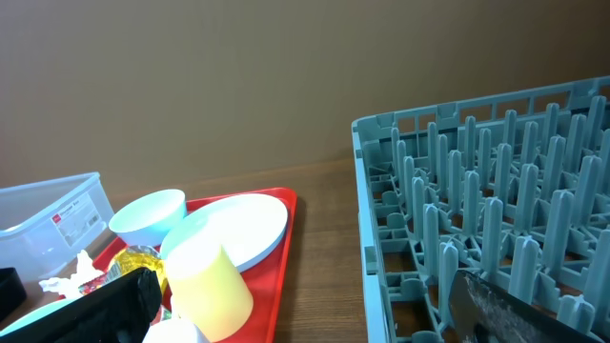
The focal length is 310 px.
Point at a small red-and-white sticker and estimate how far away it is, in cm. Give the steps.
Location: (74, 221)
Endpoints: (59, 232), (94, 206)
Size in the image = √((94 − 59)² + (232 − 206)²) = 44 px
True size ≈ 7.0 cm
Depth = focal length × true size ÷ size in the image = 310 × 7.0 ÷ 44 = 49.3 cm
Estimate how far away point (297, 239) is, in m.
0.422
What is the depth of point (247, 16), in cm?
53.0
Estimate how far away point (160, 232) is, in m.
0.460
